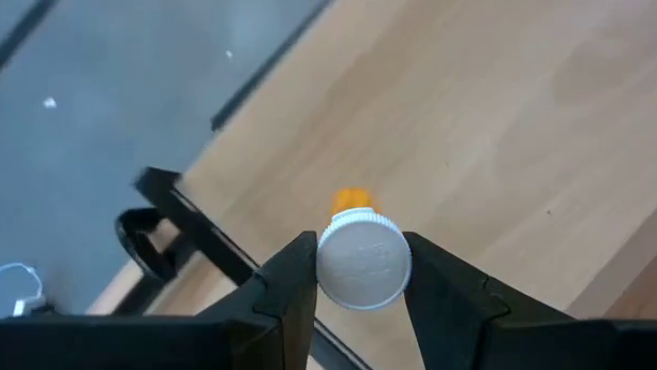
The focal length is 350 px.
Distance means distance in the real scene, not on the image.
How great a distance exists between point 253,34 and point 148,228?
3.157 feet

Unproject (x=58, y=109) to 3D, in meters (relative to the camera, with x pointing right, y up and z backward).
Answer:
(-0.921, 0.256, -1.190)

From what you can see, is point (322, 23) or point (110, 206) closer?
point (322, 23)

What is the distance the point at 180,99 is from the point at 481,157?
115.5cm

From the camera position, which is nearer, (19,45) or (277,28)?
(277,28)

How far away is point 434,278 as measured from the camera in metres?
0.08

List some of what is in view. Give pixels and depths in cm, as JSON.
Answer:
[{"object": "small orange bottle", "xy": [361, 255], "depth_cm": 8.8}]

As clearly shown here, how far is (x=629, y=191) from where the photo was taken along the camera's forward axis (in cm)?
16.5

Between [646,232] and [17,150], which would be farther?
[17,150]

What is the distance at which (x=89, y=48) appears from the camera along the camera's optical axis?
118.6 cm

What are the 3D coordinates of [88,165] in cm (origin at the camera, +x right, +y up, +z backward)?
(-81.0, 6.5, -117.5)

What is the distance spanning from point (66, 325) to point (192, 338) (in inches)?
0.48

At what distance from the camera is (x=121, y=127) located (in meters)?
1.17

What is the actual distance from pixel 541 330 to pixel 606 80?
17.6 cm

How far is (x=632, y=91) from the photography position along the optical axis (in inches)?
6.51

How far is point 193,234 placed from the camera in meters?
0.15

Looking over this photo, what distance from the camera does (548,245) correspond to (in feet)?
0.55

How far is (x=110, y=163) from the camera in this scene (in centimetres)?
116.9
